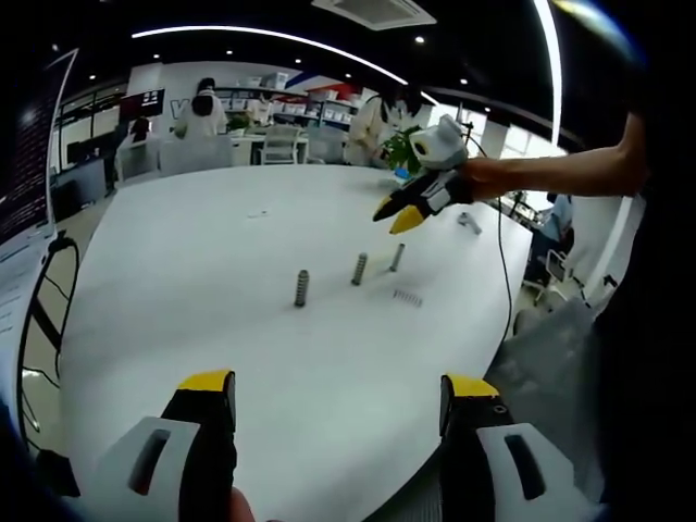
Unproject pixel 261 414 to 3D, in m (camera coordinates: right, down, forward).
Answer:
(-0.079, 0.142, 0.184)

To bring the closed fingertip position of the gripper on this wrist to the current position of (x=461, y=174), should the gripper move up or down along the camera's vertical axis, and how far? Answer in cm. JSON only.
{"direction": "up", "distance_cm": 19.7}

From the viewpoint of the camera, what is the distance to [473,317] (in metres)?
0.373

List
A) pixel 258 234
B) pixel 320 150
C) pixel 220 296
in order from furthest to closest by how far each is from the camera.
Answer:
pixel 320 150 > pixel 258 234 > pixel 220 296

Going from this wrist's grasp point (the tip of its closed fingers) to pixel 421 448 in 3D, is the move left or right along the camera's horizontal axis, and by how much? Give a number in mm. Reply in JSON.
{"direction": "right", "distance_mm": 79}

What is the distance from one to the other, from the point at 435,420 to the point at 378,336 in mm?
138

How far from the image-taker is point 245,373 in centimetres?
21.7

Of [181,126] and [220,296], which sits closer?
[220,296]

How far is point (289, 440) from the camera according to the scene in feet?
0.553

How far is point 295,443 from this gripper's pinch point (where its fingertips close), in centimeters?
12.5

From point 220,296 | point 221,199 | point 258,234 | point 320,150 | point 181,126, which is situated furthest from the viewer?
point 320,150

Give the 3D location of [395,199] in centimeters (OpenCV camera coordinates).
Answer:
(8.4, -11.3, 34.6)

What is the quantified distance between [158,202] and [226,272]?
0.464m

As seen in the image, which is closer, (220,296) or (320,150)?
(220,296)

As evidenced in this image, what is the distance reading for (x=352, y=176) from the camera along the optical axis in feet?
3.700

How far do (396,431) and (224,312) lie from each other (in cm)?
25.7

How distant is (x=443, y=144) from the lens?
262 mm

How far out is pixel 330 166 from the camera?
4.179 ft

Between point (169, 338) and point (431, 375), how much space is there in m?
0.337

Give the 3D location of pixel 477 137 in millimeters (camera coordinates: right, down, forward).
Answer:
(3389, -3324, 4295)

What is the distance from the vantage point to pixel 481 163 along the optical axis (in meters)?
0.271

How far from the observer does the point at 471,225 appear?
0.828 m

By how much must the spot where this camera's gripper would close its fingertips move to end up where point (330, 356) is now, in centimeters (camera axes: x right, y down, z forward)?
(-1.8, 4.4, 14.6)

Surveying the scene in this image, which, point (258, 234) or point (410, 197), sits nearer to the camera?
point (410, 197)

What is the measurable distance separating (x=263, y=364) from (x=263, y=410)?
0.184 feet

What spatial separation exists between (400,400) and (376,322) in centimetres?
12.3

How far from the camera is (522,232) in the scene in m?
1.224
